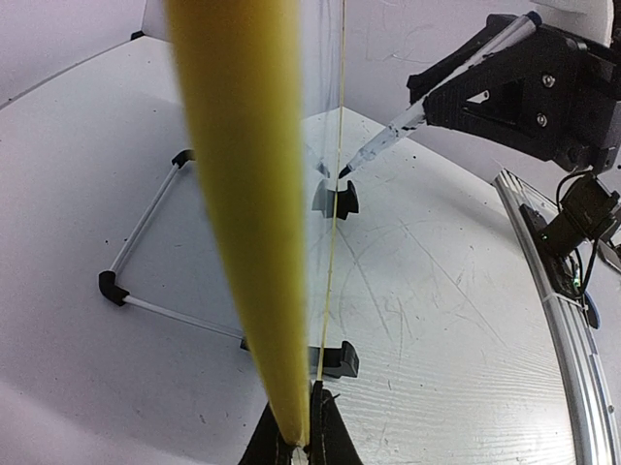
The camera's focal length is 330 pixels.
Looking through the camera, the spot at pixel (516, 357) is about 27cm away.
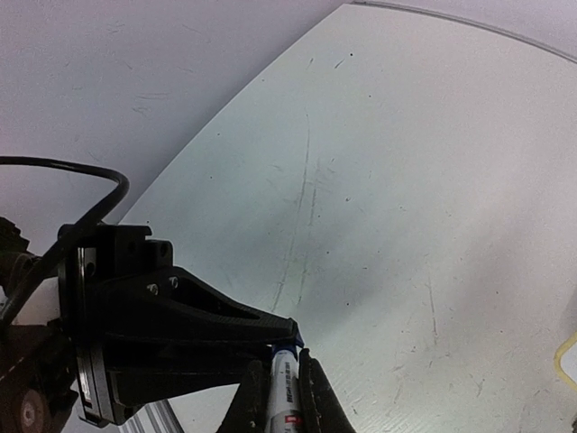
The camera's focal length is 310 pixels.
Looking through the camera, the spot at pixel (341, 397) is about 25cm away.
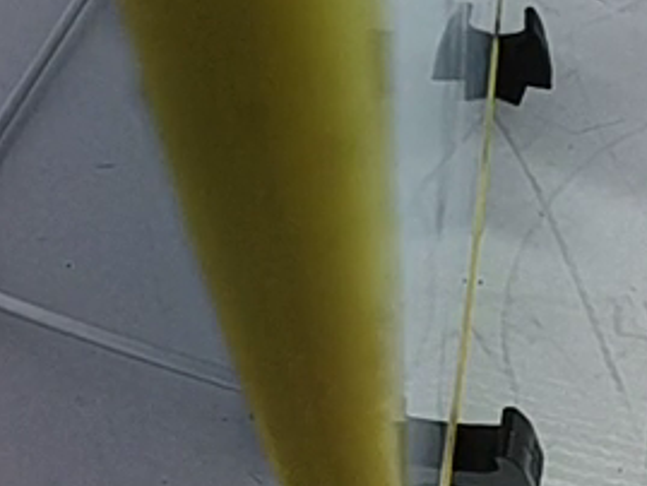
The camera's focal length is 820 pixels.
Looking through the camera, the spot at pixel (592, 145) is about 30cm away.
